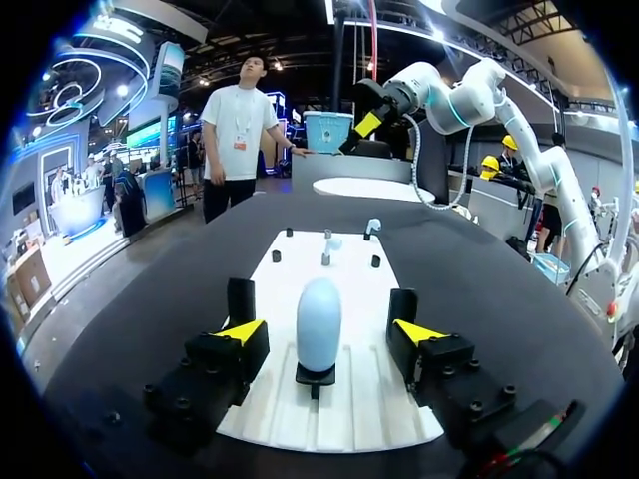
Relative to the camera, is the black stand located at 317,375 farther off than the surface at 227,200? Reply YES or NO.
NO
